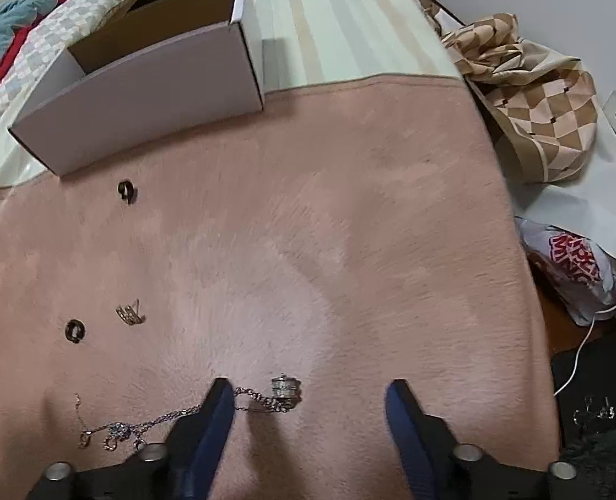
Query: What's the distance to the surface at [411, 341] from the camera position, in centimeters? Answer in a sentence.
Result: The surface at [411, 341] has a depth from the camera of 14 centimeters.
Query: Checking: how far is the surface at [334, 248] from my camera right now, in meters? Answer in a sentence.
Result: In camera coordinates, the surface at [334, 248] has a depth of 0.16 meters.
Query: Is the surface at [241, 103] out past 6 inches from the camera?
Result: Yes.
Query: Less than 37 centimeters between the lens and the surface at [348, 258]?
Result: Yes.
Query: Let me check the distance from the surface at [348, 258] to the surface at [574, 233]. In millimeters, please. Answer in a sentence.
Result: Going straight from the surface at [348, 258] to the surface at [574, 233] covers 502 millimeters.
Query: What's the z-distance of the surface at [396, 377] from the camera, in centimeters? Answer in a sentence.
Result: The distance between the lens and the surface at [396, 377] is 13 centimeters.
